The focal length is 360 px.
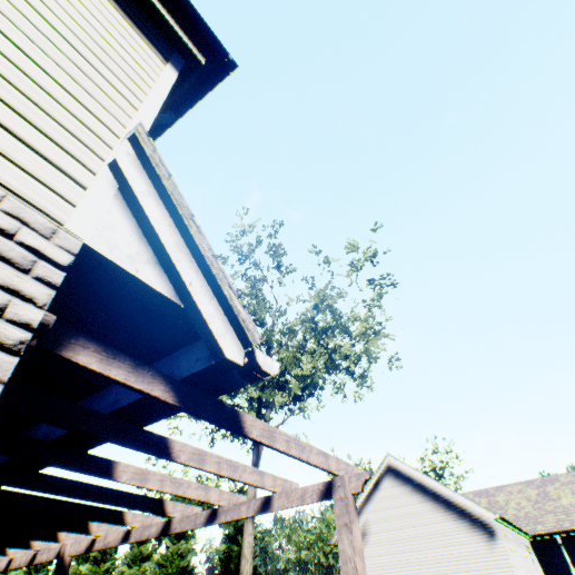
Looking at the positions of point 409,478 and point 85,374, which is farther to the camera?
point 409,478

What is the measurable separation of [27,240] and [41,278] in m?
0.19

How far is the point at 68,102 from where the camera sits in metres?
2.22

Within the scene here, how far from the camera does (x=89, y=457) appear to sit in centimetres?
324

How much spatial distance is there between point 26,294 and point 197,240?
42.1 inches

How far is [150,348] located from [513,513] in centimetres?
3708

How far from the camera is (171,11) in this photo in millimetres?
3723

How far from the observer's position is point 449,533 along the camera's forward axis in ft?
69.7

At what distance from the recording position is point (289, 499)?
376 cm

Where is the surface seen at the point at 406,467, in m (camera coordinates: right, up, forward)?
(7.92, -11.97, 24.01)

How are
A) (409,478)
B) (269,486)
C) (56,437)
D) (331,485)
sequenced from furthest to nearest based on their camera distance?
(409,478), (269,486), (331,485), (56,437)

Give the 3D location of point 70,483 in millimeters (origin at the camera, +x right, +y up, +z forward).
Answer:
(-2250, -2024, 3743)

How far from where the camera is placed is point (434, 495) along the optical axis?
22.7m

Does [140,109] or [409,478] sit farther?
[409,478]

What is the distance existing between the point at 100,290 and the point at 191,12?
133 inches

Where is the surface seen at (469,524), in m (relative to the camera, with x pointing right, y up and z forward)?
(10.53, -13.66, 20.90)

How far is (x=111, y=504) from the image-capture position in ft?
13.1

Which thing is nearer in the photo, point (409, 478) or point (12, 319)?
point (12, 319)

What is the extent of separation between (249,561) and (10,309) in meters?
20.8

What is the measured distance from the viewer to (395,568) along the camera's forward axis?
2192cm

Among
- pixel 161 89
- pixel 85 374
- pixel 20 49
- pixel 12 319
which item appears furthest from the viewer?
pixel 161 89

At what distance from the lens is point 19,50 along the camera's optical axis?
81.3 inches

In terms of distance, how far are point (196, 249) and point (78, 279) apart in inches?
28.1
